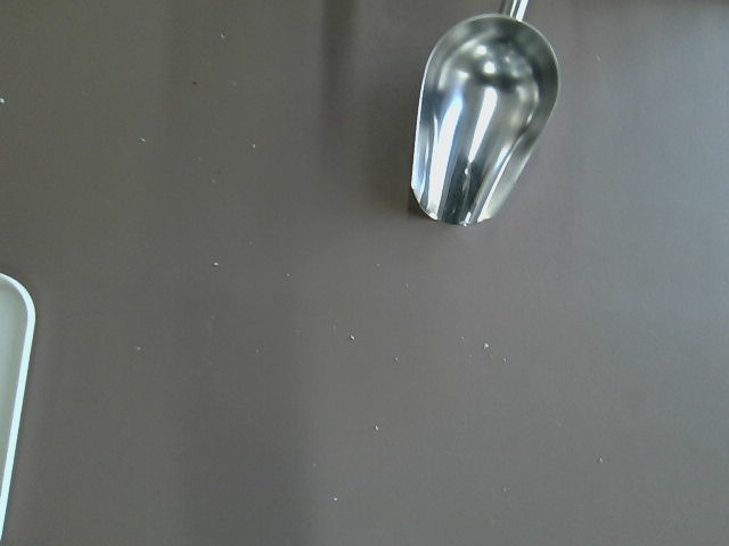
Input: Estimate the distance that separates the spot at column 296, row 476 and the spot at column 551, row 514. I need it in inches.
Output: 7.6
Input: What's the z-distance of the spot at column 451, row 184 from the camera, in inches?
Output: 15.7
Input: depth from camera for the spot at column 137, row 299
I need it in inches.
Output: 15.8
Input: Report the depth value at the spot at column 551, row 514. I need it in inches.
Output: 15.6
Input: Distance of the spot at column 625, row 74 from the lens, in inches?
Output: 16.8
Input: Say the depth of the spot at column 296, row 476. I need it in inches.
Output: 15.5
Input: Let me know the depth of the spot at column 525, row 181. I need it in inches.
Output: 16.4
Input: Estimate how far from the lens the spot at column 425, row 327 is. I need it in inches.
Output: 16.0
